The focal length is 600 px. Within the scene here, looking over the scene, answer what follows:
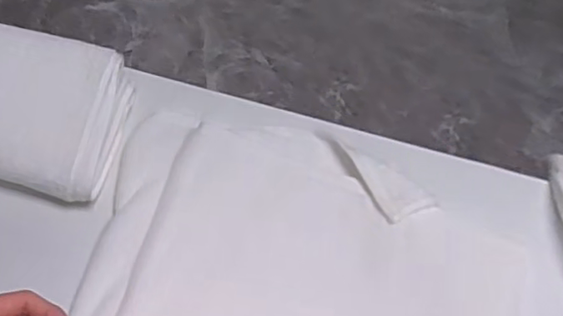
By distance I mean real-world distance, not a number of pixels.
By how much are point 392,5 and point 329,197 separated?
1.206 metres

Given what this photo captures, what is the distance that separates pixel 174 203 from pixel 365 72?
1.131 metres

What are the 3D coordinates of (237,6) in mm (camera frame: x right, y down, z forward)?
(-130, -419, 1669)

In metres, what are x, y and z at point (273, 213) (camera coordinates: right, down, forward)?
(-0.014, 0.065, 0.704)

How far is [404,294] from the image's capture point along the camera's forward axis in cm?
70.1

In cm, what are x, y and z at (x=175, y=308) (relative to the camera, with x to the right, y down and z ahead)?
(-11.9, 16.8, 65.0)

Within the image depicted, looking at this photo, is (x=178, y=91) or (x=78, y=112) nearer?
(x=78, y=112)

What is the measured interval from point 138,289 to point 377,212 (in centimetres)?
28.4

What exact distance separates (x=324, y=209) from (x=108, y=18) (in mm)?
1162

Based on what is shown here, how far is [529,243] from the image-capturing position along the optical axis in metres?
0.773

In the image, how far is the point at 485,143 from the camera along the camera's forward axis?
5.538 ft

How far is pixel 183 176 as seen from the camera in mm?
700

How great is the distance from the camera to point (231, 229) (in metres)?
0.690

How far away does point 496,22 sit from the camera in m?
1.834

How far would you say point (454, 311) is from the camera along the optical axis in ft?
2.335

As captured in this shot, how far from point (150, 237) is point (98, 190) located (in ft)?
0.306

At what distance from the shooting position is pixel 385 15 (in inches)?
69.85

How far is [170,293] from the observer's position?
0.656 metres

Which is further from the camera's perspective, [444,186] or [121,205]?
[444,186]

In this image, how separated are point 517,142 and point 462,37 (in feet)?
1.009
